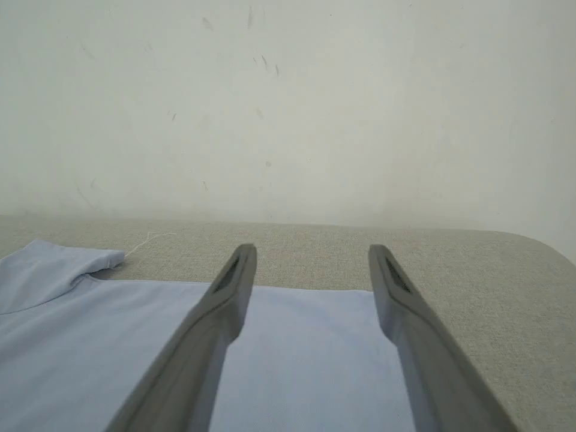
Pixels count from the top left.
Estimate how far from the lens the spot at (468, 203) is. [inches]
approximately 20.5 in
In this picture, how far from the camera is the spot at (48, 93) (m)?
approximately 0.515 m
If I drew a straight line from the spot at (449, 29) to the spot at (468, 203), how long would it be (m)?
approximately 0.298 m
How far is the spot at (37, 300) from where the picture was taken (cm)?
approximately 30.4 cm
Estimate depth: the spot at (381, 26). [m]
approximately 0.388 m
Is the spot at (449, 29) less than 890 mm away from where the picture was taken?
yep
